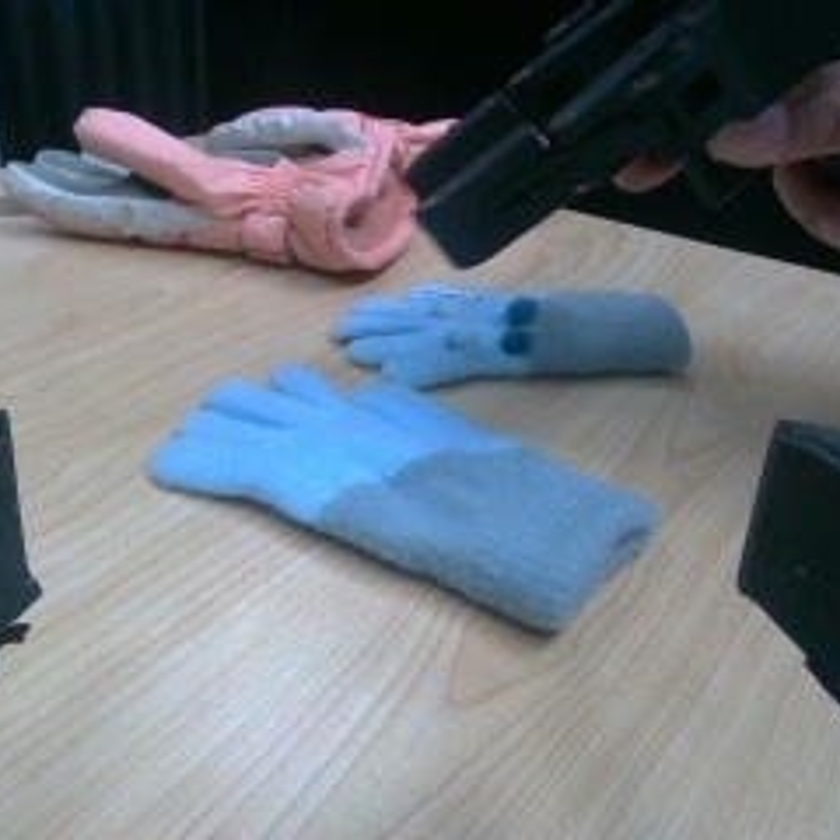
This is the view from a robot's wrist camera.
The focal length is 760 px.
How long is the glove at pixel (453,334) in reality? I need it in mm. -> That's around 135 mm.
